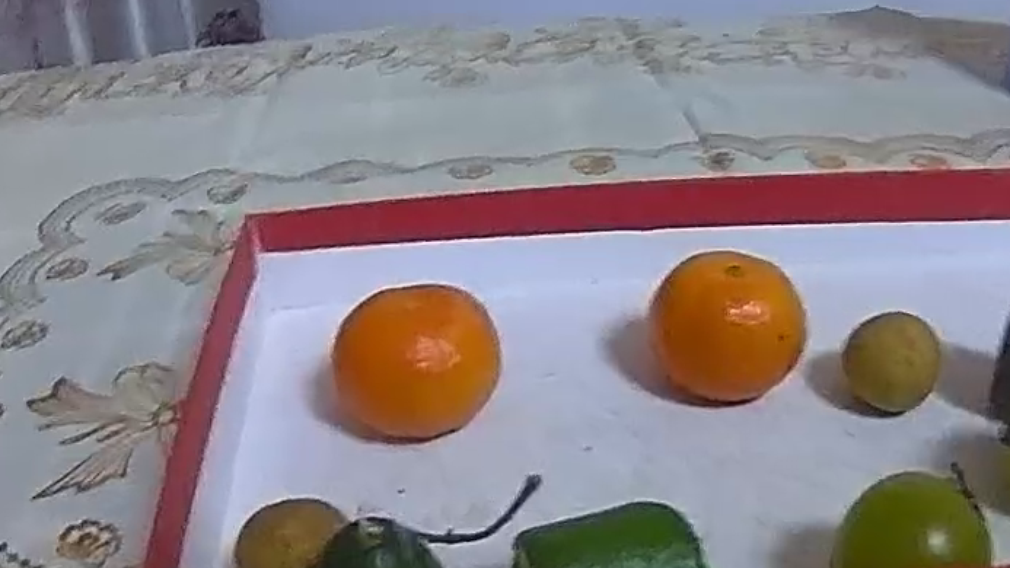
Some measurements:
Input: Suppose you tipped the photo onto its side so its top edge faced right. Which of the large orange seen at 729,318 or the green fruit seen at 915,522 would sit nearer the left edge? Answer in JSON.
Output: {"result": "the green fruit"}
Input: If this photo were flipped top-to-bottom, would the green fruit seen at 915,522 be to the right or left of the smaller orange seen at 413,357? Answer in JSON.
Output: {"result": "right"}
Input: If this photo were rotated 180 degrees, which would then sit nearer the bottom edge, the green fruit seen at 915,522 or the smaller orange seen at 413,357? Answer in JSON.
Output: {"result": "the smaller orange"}
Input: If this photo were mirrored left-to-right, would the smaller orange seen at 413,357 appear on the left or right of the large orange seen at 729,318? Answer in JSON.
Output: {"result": "right"}
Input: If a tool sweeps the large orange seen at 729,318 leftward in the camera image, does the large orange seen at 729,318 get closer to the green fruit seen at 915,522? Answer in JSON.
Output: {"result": "no"}
